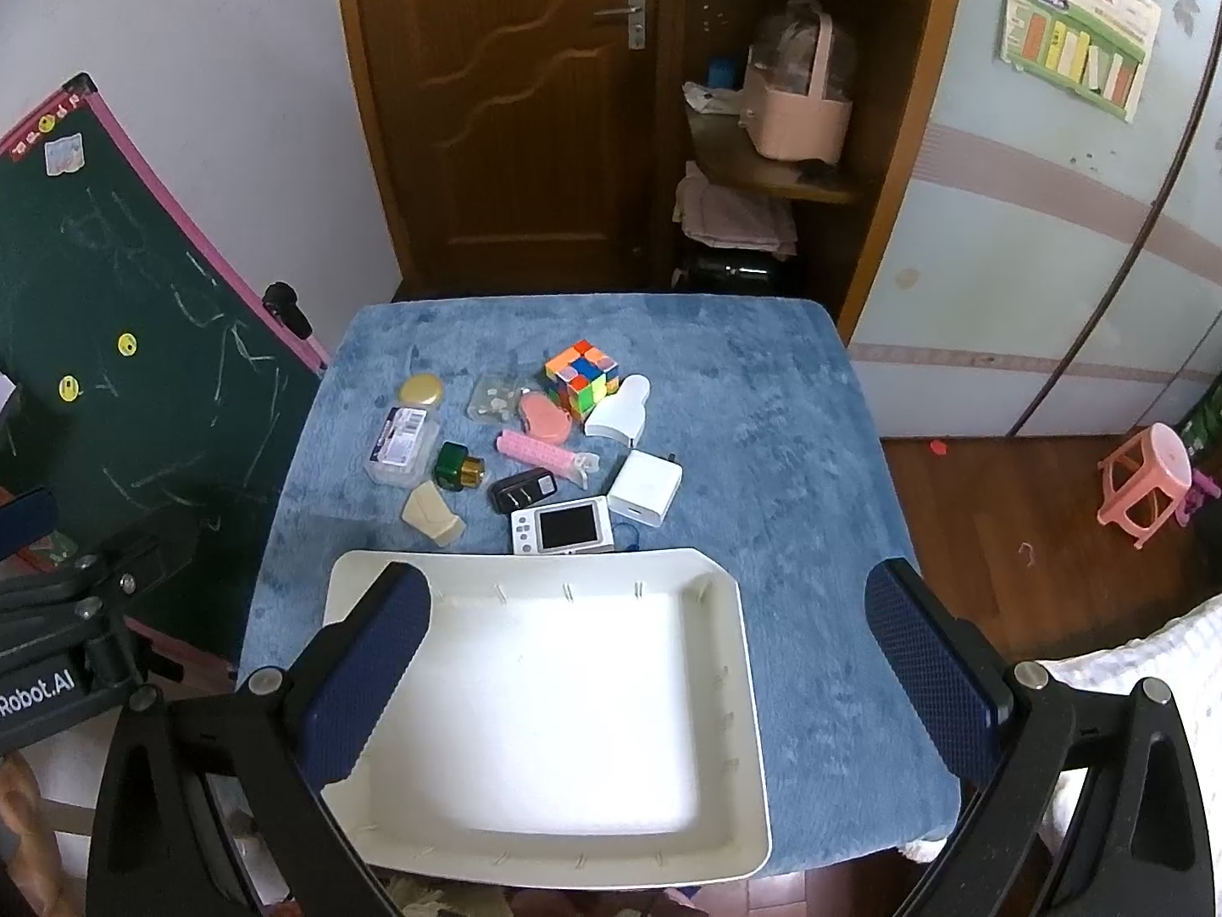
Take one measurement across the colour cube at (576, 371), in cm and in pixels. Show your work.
True size ~ 6.4 cm
Opposite edges: (559, 353), (601, 399)
Apparent size = sqrt((601 - 559)**2 + (399 - 353)**2) = 62 px
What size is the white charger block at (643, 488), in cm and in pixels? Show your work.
True size ~ 6.1 cm
Opposite edges: (630, 518), (658, 458)
Apparent size = sqrt((658 - 630)**2 + (518 - 458)**2) = 66 px
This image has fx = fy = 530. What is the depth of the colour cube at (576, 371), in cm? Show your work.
Depth = focal length * true size / apparent size = 530 * 6.4 / 62 = 54.7 cm
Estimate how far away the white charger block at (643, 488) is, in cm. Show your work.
Depth = focal length * true size / apparent size = 530 * 6.1 / 66 = 49.0 cm
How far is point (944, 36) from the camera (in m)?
0.528
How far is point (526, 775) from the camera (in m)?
0.329
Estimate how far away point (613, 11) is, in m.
1.004
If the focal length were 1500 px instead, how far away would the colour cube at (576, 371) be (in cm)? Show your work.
Depth = focal length * true size / apparent size = 1500 * 6.4 / 62 = 154.8 cm
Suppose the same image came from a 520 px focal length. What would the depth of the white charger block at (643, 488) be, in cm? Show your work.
Depth = focal length * true size / apparent size = 520 * 6.1 / 66 = 48.1 cm
